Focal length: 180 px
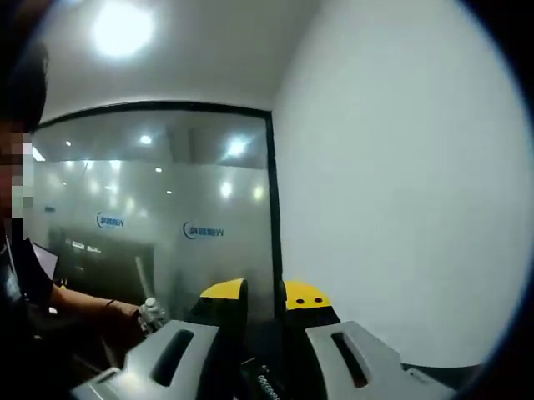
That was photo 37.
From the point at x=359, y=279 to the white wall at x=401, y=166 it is 34cm.
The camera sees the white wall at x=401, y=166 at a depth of 34cm.
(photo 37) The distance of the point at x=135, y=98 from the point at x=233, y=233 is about 145cm.
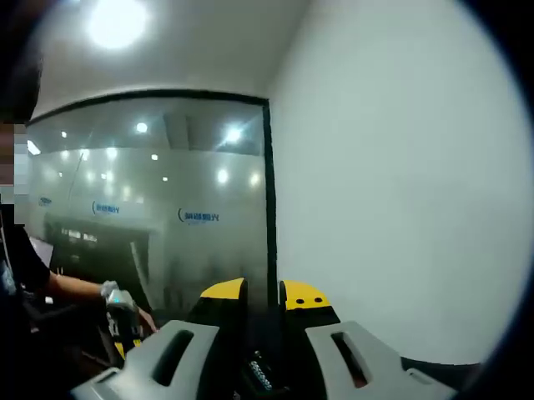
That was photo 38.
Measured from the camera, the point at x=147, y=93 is 103cm away.
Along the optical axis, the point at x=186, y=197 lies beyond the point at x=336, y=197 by 40cm.
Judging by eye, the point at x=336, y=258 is 55cm from the camera.
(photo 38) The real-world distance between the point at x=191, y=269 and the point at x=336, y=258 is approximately 77cm.
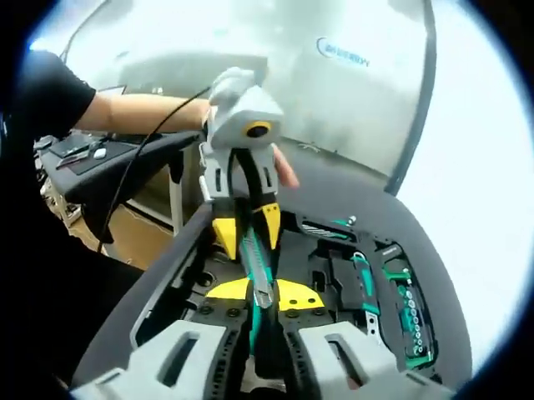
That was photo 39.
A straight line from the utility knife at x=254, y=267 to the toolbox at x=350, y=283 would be 13cm long.
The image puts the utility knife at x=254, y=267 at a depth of 17cm.
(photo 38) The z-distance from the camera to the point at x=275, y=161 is 114cm.
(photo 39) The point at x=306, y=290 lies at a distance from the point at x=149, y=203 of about 139cm.
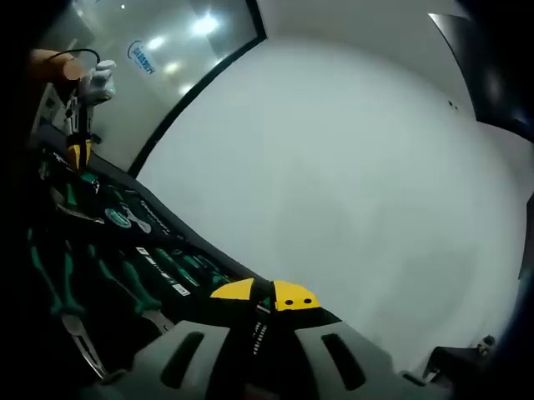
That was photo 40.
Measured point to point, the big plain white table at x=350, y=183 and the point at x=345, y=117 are 33cm apart.
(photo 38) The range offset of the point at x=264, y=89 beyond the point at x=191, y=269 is 41cm.
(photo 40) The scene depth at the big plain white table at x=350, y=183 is 61cm.
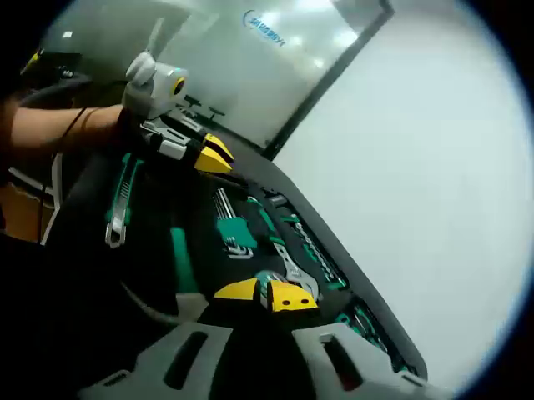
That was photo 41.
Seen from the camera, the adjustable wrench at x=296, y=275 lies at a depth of 21cm.
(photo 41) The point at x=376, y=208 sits 51cm from the camera.
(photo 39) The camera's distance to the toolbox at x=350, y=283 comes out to 19cm.
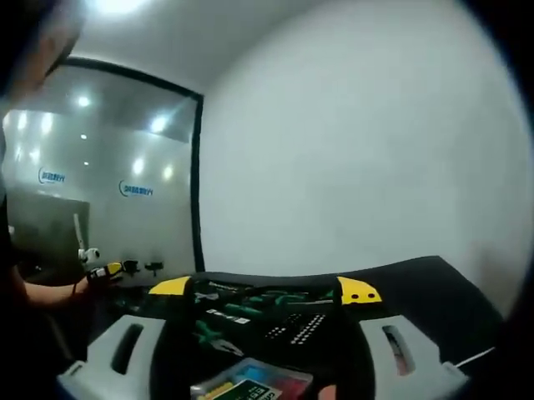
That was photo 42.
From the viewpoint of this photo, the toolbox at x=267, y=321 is 21cm away.
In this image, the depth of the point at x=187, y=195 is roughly 118cm.
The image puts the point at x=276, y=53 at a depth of 84cm.
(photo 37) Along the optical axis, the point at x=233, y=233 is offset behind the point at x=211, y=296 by 95cm.
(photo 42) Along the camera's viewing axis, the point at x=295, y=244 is 68cm out.
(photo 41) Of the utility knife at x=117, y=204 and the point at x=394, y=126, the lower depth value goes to the utility knife at x=117, y=204.
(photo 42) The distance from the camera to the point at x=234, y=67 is 114cm.
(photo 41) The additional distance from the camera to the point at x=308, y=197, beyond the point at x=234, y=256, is 55cm.
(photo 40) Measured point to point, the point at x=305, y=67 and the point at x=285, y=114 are 45cm apart.
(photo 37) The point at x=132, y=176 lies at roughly 92cm from the camera.
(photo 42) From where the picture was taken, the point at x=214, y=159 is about 112cm away.
